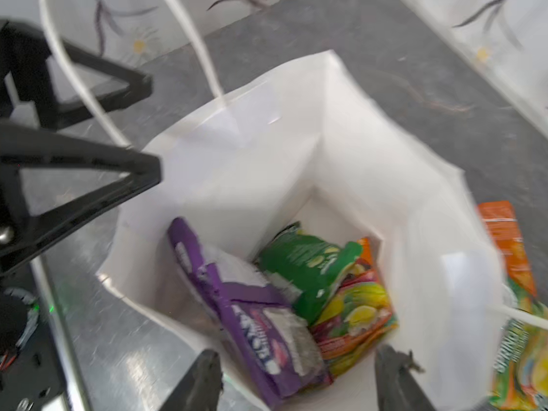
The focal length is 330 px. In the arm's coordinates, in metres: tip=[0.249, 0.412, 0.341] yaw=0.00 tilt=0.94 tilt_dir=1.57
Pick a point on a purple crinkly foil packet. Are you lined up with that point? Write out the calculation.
Purple crinkly foil packet: pixel (268, 332)
Spot straight below the gripper: (291, 364)
Offset right in the picture ≈ -0.015 m
Offset up in the picture ≈ 0.018 m
Picture right, in the arm's axes = (cos(yaw), sin(yaw)) = (cos(0.00), sin(0.00)) = (1.000, 0.000)
Picture up, in the arm's axes = (-sin(yaw), cos(yaw)) = (0.000, 1.000)
Move = offset right × picture right + offset up × picture up = -0.015 × (1.000, 0.000) + 0.018 × (0.000, 1.000) = (-0.015, 0.018) m
Target = tip + move = (0.249, 0.412) + (-0.015, 0.018) = (0.234, 0.430) m
Distance to move = √((-0.015)² + 0.018²) = 0.023 m
Lined up (within 0.02 m)? 0.023 ≥ 0.02, so no
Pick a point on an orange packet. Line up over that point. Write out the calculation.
Orange packet: pixel (495, 212)
Spot straight below the gripper: (291, 364)
Offset right in the picture ≈ 0.270 m
Offset up in the picture ≈ 0.165 m
Picture right, in the arm's axes = (cos(yaw), sin(yaw)) = (cos(0.00), sin(0.00)) = (1.000, 0.000)
Picture up, in the arm's axes = (-sin(yaw), cos(yaw)) = (0.000, 1.000)
Move = offset right × picture right + offset up × picture up = 0.270 × (1.000, 0.000) + 0.165 × (0.000, 1.000) = (0.270, 0.165) m
Target = tip + move = (0.249, 0.412) + (0.270, 0.165) = (0.519, 0.577) m
Distance to move = √(0.270² + 0.165²) = 0.316 m
Lined up before the move (within 0.02 m)? 0.316 ≥ 0.02, so no
